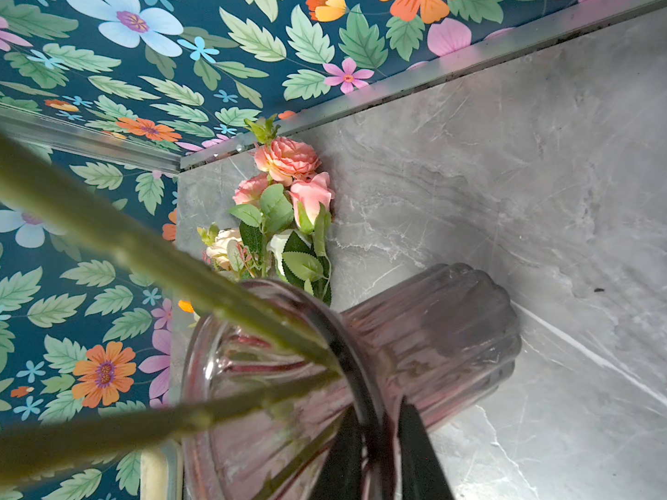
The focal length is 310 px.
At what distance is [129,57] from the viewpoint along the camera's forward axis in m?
0.349

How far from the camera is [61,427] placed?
0.075 metres

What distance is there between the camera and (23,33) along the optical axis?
331mm

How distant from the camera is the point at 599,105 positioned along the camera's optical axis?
211mm

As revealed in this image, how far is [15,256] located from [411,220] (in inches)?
23.89

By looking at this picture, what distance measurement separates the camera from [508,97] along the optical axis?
254 millimetres

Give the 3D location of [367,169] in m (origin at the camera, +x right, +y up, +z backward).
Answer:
(0.041, 0.085, -0.347)

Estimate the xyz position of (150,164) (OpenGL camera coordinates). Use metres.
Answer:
(-0.333, 0.150, -0.625)

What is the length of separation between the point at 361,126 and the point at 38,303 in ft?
1.909

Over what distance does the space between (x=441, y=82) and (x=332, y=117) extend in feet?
0.450

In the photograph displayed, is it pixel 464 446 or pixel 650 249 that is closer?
pixel 650 249

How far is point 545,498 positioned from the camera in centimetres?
22.1

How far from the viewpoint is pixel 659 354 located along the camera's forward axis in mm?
182

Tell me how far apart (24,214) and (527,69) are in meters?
0.706

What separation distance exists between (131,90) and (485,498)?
55.1 cm

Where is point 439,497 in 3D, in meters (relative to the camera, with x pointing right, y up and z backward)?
(0.021, -0.046, -0.060)

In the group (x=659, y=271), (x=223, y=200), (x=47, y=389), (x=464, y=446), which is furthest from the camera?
(x=47, y=389)

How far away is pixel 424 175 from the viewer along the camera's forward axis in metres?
0.301

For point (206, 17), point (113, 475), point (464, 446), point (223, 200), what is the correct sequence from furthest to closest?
1. point (113, 475)
2. point (223, 200)
3. point (206, 17)
4. point (464, 446)

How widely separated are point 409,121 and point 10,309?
0.644 meters

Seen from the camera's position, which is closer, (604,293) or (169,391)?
(604,293)

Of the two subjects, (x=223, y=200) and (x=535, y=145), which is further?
(x=223, y=200)

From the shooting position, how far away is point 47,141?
0.528m
